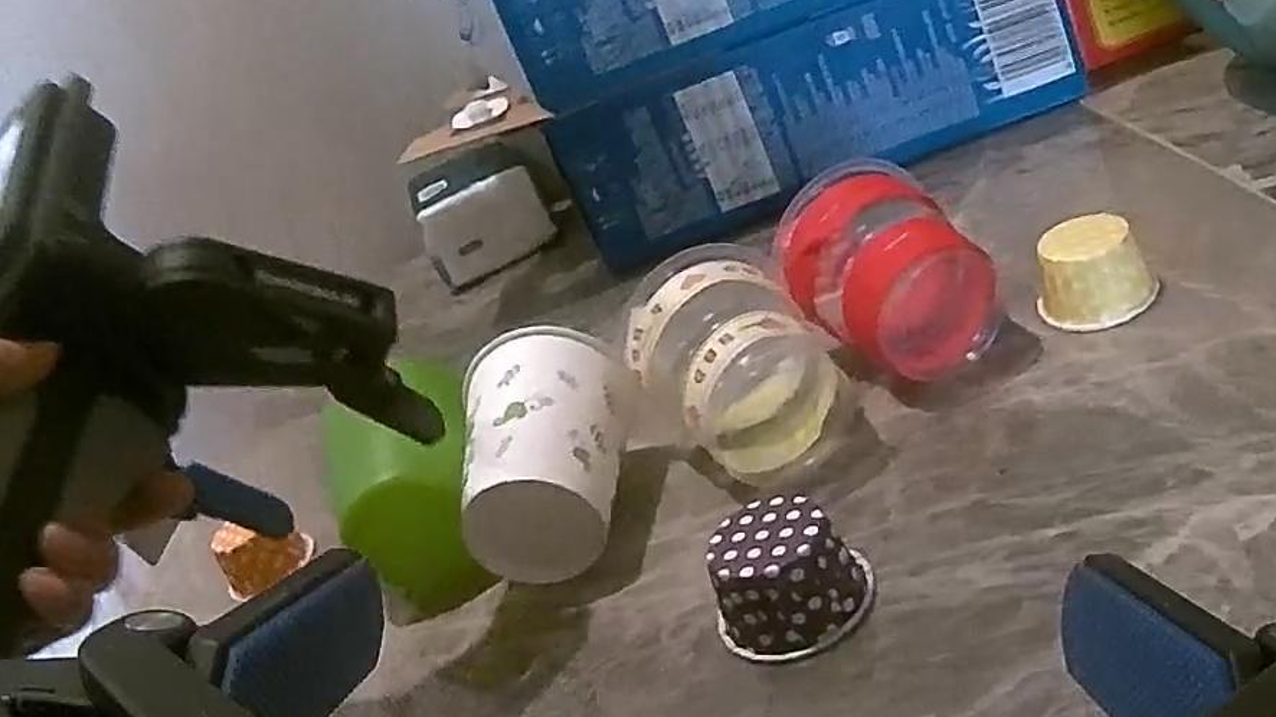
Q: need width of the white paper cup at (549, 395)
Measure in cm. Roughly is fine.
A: 5cm
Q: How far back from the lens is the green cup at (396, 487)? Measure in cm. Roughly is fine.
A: 38cm
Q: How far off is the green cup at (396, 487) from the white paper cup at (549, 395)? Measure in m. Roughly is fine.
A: 0.07m
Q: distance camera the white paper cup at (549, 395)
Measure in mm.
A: 378mm
